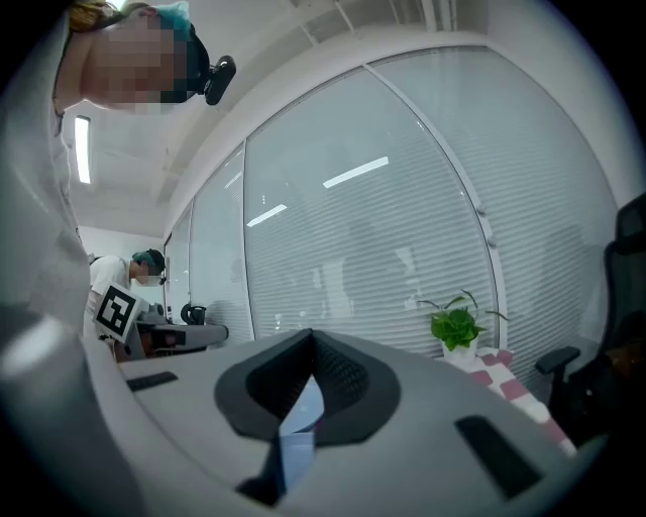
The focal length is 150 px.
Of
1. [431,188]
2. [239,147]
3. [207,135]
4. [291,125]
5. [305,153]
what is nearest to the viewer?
[431,188]

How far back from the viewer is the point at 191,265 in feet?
4.418

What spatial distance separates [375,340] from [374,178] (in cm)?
62.0

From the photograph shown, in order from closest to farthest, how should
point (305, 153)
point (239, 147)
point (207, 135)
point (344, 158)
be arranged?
point (344, 158) → point (305, 153) → point (239, 147) → point (207, 135)

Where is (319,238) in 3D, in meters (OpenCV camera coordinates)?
(0.015, -0.079, 0.639)

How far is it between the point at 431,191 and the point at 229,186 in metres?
1.306

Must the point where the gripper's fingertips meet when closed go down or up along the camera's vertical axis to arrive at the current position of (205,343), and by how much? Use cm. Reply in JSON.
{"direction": "down", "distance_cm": 6.3}

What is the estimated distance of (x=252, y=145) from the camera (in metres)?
0.977

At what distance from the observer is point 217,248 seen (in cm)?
105.4

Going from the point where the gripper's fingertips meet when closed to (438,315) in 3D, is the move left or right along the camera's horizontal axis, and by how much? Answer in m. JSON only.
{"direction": "right", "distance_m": 0.387}

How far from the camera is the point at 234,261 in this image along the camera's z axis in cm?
91.9

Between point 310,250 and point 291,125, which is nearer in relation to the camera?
point 310,250

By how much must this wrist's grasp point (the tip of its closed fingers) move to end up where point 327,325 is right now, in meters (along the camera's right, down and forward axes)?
(0.055, 0.227, 0.485)

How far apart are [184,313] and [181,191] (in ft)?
7.443

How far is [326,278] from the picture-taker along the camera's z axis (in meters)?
0.613

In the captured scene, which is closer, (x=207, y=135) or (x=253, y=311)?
(x=253, y=311)

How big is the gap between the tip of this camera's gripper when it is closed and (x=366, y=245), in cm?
49.0

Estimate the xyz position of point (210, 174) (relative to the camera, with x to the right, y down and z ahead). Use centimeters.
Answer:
(-112.2, -88.9, 131.1)

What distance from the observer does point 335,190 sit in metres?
0.617

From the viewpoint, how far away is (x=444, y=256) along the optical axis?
415mm

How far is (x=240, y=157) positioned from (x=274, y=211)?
2.443 ft

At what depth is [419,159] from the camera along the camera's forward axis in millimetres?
454

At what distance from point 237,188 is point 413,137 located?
3.620 ft

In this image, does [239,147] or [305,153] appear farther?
[239,147]

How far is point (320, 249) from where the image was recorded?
634 millimetres

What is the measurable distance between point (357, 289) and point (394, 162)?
1.705ft

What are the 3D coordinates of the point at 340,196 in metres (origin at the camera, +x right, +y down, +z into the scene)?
(0.103, -0.255, 0.604)
